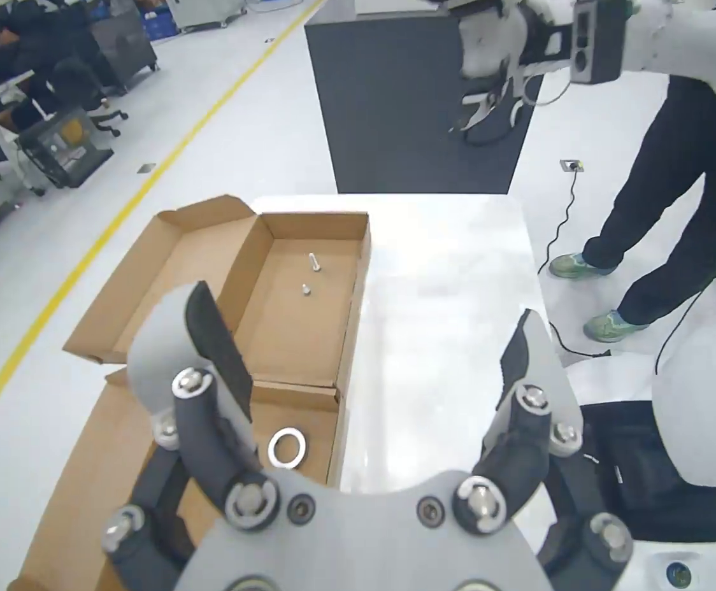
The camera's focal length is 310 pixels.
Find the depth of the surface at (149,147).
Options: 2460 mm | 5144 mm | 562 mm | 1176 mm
2460 mm
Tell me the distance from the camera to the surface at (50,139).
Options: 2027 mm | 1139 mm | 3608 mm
2027 mm
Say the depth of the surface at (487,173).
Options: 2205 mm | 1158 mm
1158 mm
